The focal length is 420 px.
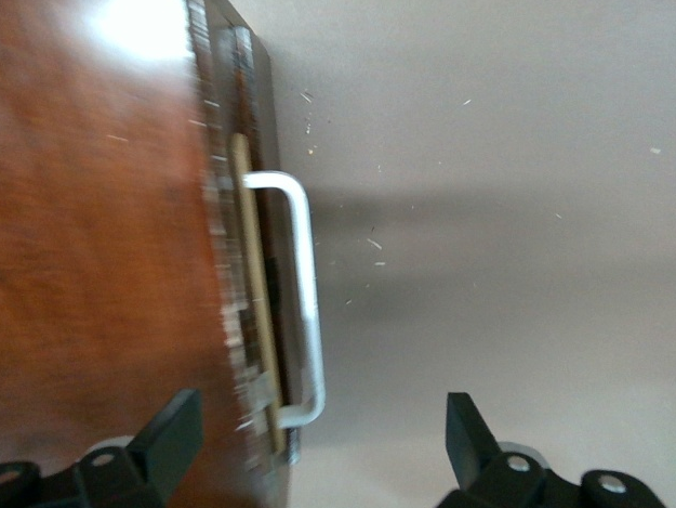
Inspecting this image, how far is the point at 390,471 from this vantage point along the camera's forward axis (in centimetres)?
50.3

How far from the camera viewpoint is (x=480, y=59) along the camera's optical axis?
0.36m

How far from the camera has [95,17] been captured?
15.1 cm

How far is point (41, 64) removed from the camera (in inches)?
6.10

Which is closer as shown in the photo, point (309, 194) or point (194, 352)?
point (194, 352)

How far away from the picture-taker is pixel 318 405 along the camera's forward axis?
274mm

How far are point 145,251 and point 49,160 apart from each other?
0.164 feet

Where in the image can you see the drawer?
[254,300]

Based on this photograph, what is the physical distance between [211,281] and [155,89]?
3.16 inches

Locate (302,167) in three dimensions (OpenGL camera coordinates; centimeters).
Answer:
(-3.2, 7.8, -37.8)

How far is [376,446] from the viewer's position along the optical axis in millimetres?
489

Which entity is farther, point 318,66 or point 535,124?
point 535,124

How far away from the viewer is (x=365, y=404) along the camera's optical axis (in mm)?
467

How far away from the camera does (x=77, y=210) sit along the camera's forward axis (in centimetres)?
17.2

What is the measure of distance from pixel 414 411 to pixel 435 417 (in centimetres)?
2.7

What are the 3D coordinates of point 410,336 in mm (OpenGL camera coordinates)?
(77, -87, -442)

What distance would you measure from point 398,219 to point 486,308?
13.7 centimetres

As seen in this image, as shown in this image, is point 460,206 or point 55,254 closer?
point 55,254
